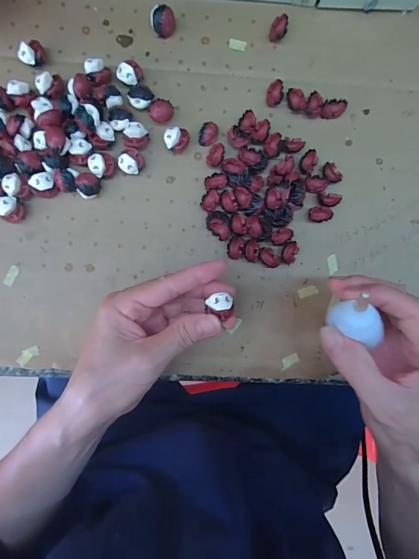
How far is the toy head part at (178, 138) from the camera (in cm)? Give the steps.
Edge pixels: (176, 126), (176, 153)
True size: about 2.2 cm
Size in pixels = 153 - 126 = 27 px
Focal length: about 310 px
Distance from the camera = focal length * true size / size in pixels = 310 * 2.2 / 27 = 25.3 cm
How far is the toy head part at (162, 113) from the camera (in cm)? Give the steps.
Edge pixels: (148, 111), (174, 111)
True size: about 2.2 cm
Size in pixels = 174 - 148 = 26 px
Distance from the camera = focal length * true size / size in pixels = 310 * 2.2 / 26 = 26.2 cm
